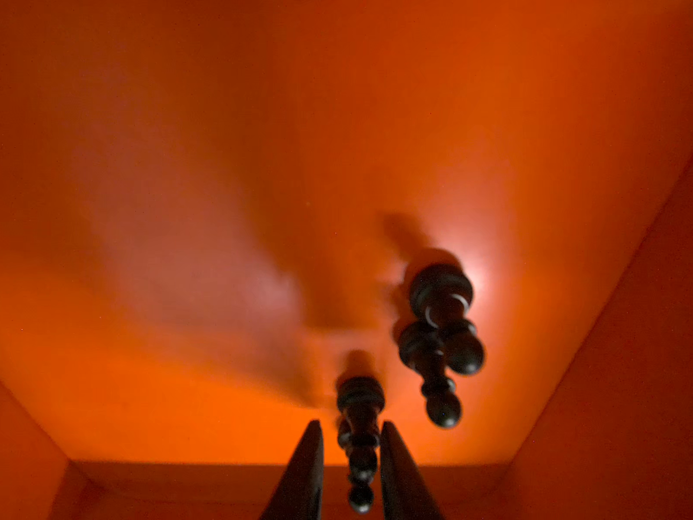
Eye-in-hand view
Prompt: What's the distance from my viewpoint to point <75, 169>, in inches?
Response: 2.5 inches

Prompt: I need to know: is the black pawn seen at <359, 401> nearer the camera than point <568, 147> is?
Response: no

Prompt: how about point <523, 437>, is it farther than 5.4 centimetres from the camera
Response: yes

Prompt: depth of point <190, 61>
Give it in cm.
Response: 5.4 centimetres

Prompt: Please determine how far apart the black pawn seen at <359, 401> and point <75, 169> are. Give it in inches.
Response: 3.6 inches

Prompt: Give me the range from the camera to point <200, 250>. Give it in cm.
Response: 7.2 centimetres

